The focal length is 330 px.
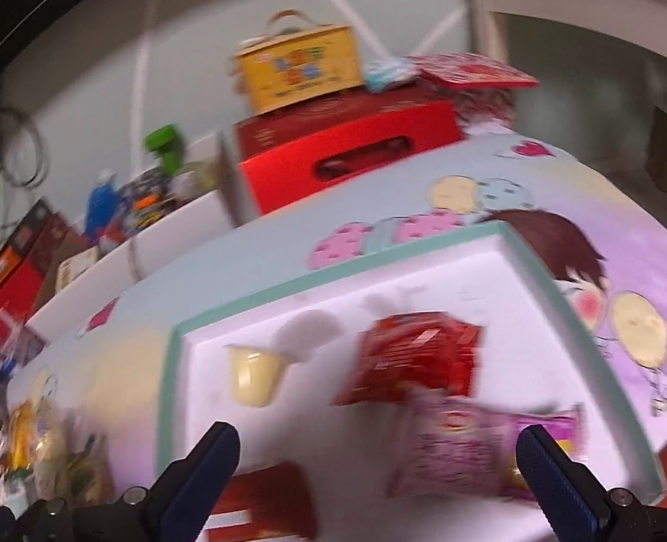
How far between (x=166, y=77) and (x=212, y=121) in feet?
0.477

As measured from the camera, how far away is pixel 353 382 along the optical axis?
0.185 metres

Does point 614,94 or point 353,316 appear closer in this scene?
point 353,316

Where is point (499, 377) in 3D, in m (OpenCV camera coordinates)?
(0.105, 0.065, 0.184)

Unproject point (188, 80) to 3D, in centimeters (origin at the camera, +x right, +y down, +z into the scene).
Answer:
(-29.3, -38.8, 54.1)

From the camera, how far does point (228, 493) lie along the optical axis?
0.503 feet

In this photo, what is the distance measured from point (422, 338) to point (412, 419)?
44 mm

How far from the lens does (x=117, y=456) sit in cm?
21.6

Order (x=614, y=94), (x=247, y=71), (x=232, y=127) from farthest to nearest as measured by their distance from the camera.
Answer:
(x=614, y=94)
(x=232, y=127)
(x=247, y=71)

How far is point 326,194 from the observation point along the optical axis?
0.397 metres

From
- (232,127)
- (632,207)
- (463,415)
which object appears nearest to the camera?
(463,415)

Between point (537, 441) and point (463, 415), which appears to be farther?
point (463, 415)

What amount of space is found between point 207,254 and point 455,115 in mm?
408

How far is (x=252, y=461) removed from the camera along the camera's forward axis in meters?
0.190

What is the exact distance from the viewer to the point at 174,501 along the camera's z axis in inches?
2.32

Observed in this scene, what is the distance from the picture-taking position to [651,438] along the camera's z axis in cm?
11.4

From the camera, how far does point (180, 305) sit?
0.326 meters

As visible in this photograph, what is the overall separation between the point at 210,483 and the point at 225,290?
0.848 feet

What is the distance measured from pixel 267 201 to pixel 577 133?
1092 millimetres

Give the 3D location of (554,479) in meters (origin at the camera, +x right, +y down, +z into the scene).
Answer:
(0.058, 0.054, 0.061)

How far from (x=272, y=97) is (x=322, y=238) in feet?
1.171

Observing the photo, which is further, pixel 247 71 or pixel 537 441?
pixel 247 71

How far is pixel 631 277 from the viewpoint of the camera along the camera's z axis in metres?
0.195
